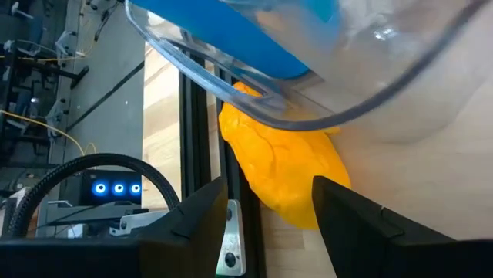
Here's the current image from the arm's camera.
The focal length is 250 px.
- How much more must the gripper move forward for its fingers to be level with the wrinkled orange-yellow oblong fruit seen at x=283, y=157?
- about 24 mm
